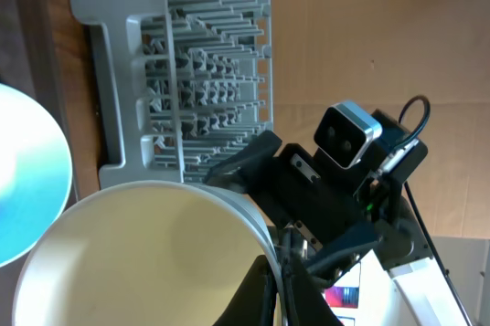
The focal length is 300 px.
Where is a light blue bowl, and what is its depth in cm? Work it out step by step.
Pixel: (18, 214)
Endpoints: (25, 95), (25, 253)
Apparent size = 253 − 95 = 158 px
Physical size ≈ 11.1 cm
Depth = focal length × physical size / apparent size = 300 × 11.1 / 158 = 21.1 cm
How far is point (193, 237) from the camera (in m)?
0.140
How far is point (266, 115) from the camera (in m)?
0.774
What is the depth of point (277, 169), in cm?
27.5
